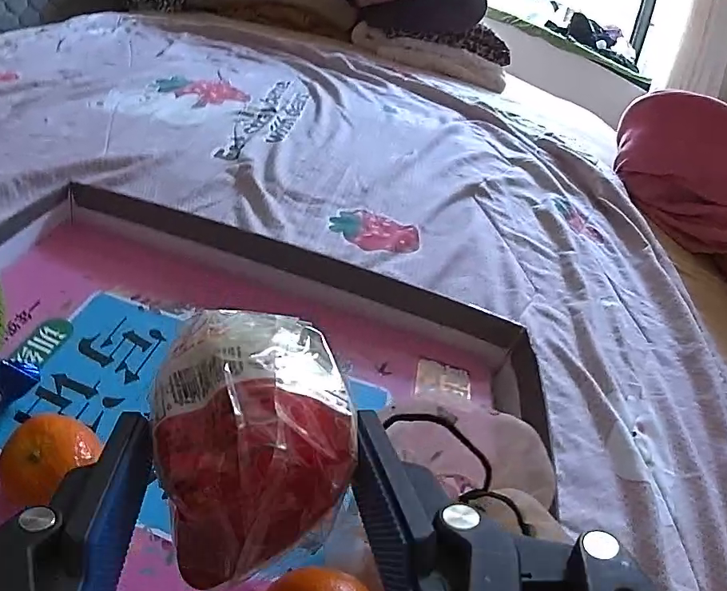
Query: From the camera, how far is point (x=279, y=140)? Report lengths in cm.
Result: roughly 44.8 cm
Query: Say the depth of point (x=621, y=476). Report lengths in cm.
Result: roughly 24.4 cm
Query: What's the camera-distance offset of point (x=316, y=349) beyond point (x=232, y=532)? Report lengths in cm.
Result: roughly 2.7 cm
Query: What's the depth to point (x=200, y=209)? Report lengths in cm.
Result: roughly 33.3 cm
Query: What's the z-distance of point (x=417, y=417) from the camera? Report lengths in cm.
Result: roughly 15.8 cm
